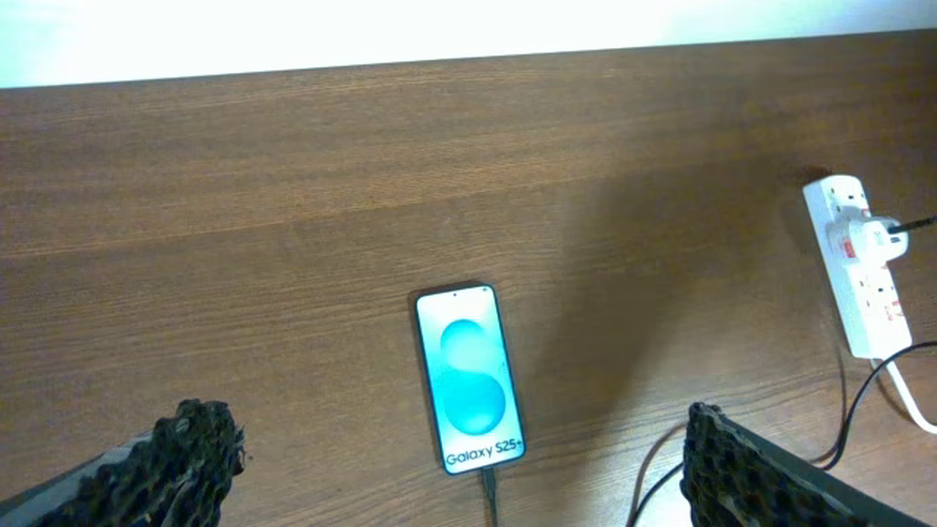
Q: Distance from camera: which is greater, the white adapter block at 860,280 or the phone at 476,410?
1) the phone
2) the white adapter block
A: 2
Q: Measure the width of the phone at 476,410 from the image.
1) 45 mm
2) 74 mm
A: 2
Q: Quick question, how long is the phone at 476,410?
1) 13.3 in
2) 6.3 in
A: 2
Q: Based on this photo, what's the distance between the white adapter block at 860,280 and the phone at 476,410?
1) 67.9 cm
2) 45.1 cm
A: 2
